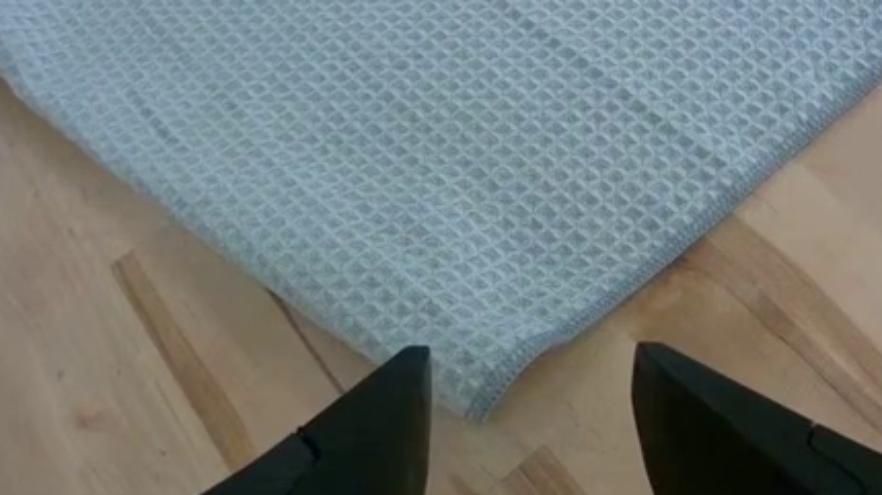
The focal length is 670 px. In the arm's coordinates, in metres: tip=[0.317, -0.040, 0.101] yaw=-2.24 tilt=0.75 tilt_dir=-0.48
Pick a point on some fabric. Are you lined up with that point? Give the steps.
Fabric: at (451, 99)
Going straight down, the gripper lands at: (574, 453)
Offset right in the picture ≈ -0.041 m
Offset up in the picture ≈ 0.134 m
Picture right, in the arm's axes = (cos(yaw), sin(yaw)) = (cos(-2.24), sin(-2.24)) = (-0.620, -0.784)
Picture up, in the arm's axes = (-sin(yaw), cos(yaw)) = (0.784, -0.620)
Move = offset right · picture right + offset up · picture up = -0.041 · (-0.620, -0.784) + 0.134 · (0.784, -0.620) = (0.130, -0.051) m
Goal = tip + move = (0.317, -0.040) + (0.130, -0.051) = (0.447, -0.091) m
Length of the move = √(0.130² + (-0.051)²) = 0.140 m
Lined up (within 0.02 m)? 0.140 ≥ 0.02, so no
